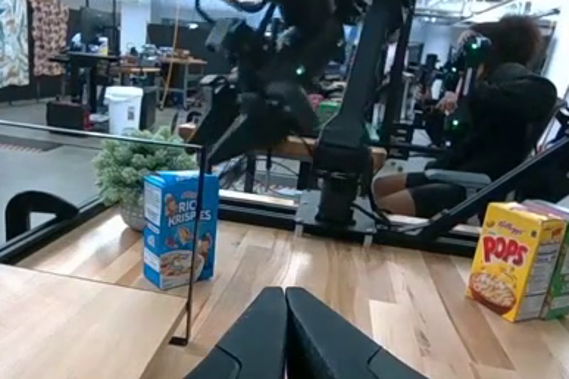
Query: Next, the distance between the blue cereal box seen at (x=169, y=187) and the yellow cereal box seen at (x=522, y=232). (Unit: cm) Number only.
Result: 39.2
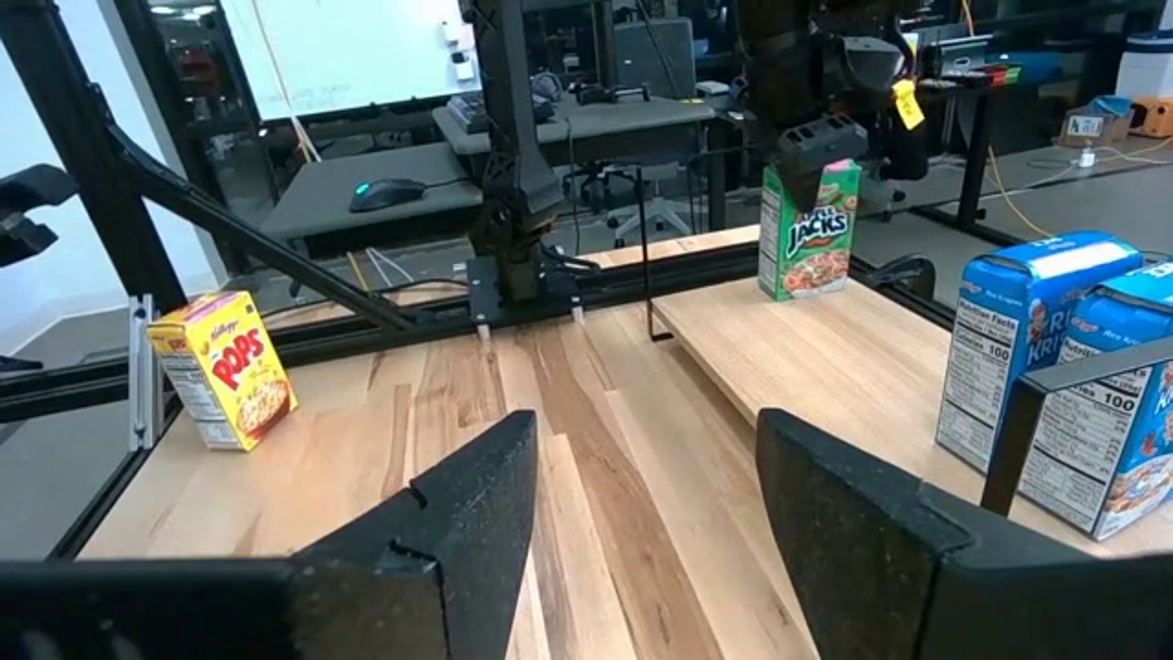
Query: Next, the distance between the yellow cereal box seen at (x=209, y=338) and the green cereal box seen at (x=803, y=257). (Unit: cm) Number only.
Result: 51.2
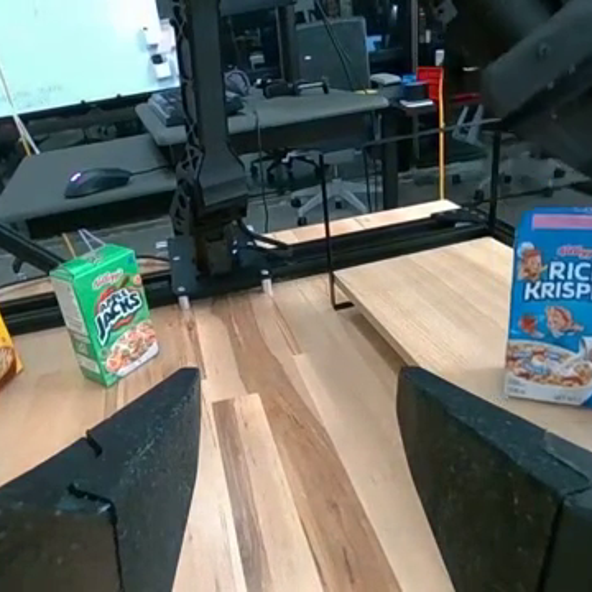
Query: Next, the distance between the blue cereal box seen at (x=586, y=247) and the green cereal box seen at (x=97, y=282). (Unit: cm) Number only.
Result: 38.1
